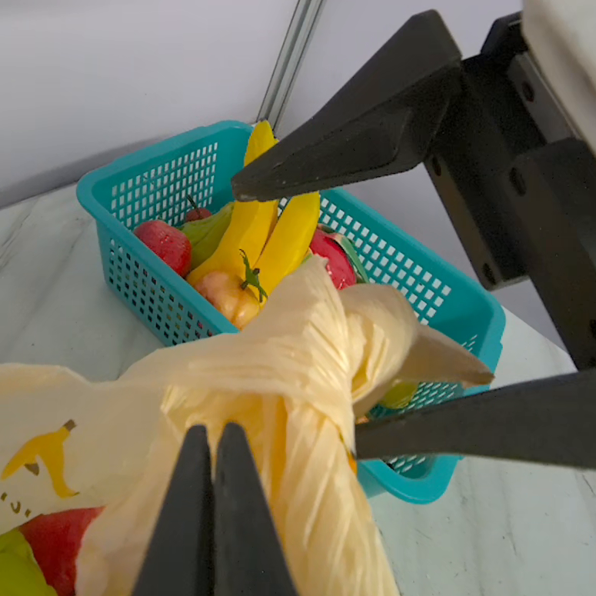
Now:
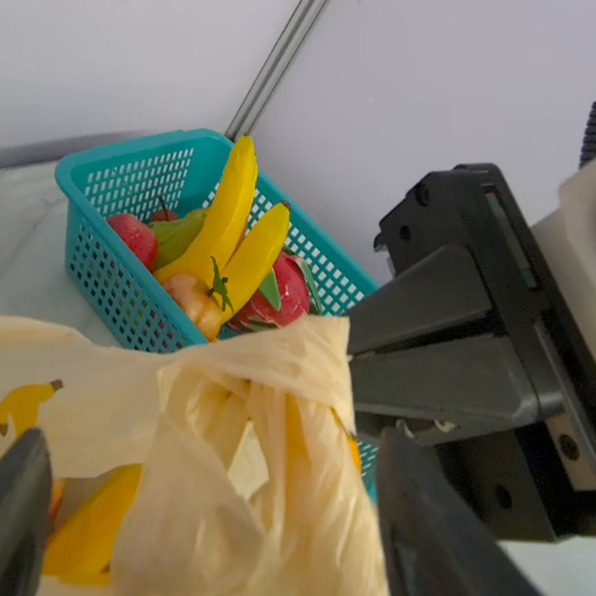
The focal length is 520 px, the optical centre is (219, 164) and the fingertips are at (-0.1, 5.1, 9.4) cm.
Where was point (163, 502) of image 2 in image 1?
[115, 549]
